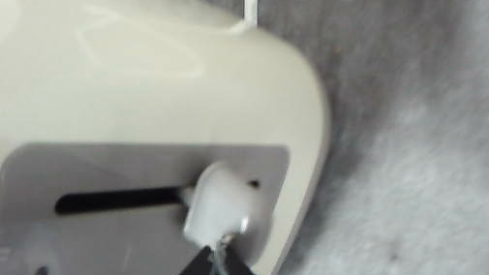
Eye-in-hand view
Q1. Can I get the width of the pale lever knob near (219, 205)? In m, please.
A1. about 0.027 meters

Q2. Say the depth of the pale lever knob near (219, 205). In m, please.
A2. about 0.135 meters

